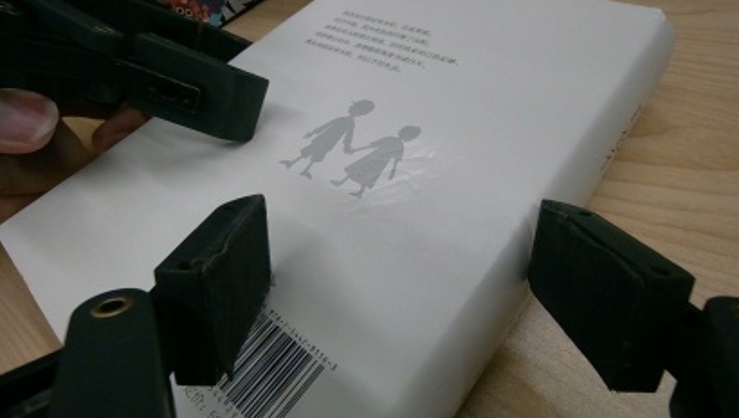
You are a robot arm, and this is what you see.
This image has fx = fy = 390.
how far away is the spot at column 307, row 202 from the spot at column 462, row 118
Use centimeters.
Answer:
About 5.6 centimeters
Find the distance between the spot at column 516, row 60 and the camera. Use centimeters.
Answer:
About 14.2 centimeters
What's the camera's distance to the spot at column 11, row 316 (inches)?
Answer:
About 6.2 inches
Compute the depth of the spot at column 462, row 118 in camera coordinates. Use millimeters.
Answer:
About 125 millimeters
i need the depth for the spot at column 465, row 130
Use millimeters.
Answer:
About 120 millimeters
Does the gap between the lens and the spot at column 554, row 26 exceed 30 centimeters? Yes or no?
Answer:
No
